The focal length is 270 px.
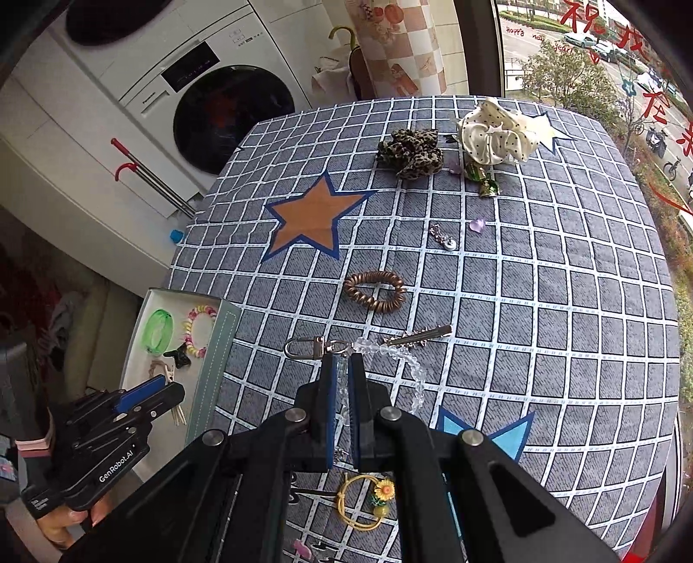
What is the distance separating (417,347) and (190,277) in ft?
1.17

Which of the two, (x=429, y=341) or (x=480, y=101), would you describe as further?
(x=480, y=101)

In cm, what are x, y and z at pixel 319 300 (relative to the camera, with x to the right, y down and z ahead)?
(-2.0, 0.5, 27.7)

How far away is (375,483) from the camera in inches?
7.31

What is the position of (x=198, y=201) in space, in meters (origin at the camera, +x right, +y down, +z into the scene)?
(-0.680, -0.454, 1.097)

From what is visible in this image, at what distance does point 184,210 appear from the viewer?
3.015 ft

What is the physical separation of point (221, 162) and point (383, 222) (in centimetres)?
98.7

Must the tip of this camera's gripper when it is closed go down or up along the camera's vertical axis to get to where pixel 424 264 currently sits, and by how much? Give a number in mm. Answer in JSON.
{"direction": "up", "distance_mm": 67}

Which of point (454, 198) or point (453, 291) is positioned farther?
point (454, 198)

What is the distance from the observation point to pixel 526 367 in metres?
0.18

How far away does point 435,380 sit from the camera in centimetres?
20.7

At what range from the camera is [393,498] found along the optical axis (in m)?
0.17

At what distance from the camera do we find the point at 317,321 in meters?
0.27

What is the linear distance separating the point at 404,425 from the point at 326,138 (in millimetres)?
454

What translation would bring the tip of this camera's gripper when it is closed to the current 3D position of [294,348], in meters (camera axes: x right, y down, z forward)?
(-0.047, 0.017, 0.136)

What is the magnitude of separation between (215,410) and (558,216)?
0.46 m

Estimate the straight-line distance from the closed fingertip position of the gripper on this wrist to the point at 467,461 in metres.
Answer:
0.08

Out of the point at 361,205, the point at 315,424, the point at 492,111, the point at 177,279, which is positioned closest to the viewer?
the point at 315,424

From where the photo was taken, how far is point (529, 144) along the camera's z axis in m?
0.19

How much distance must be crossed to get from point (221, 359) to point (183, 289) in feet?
0.57

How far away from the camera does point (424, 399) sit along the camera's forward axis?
204mm

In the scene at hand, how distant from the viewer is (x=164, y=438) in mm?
273

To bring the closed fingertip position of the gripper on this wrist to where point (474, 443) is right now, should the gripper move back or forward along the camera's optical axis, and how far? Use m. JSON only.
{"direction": "back", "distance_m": 0.070}

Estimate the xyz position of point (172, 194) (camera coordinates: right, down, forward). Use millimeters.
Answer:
(-648, -393, 831)

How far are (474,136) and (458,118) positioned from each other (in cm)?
15.1

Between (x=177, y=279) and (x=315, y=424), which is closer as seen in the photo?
(x=315, y=424)

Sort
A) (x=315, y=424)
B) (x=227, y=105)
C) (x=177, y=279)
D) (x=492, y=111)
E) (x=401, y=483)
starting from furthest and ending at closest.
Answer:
(x=227, y=105)
(x=177, y=279)
(x=492, y=111)
(x=315, y=424)
(x=401, y=483)
